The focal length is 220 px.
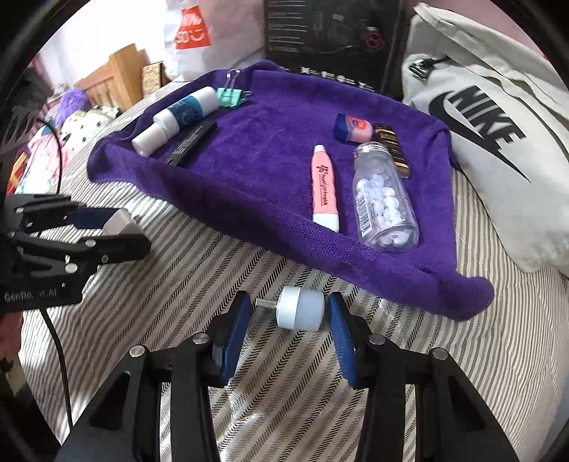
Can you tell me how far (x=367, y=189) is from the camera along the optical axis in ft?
0.430

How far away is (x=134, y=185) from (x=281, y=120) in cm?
16.9

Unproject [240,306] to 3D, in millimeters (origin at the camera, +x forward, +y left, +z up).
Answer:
(98, 23, -31)

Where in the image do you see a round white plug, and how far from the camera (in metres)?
(302, 309), 0.104 metres

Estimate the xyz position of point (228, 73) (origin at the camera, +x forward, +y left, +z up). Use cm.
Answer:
(21.0, 7.7, 21.4)

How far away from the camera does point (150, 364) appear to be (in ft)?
0.198

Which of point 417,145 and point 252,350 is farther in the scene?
point 417,145

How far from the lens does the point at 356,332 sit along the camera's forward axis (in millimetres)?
82

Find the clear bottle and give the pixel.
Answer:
(384, 192)

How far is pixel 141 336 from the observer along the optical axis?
10.9 cm

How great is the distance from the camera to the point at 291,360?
10.8cm

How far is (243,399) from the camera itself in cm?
9.5

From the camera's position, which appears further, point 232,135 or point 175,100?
point 175,100

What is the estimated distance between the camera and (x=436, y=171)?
0.142m

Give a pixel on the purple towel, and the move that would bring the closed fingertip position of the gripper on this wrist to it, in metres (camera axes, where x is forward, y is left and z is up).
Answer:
(270,149), offset (0.055, 0.018, 0.119)

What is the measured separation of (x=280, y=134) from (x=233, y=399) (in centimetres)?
21.8

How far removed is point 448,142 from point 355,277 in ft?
0.638

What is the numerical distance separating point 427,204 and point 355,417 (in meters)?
0.147

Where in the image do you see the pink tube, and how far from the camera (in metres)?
(324, 188), 0.145 metres

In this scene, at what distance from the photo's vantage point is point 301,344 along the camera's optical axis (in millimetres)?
112

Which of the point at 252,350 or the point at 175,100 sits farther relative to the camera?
the point at 175,100
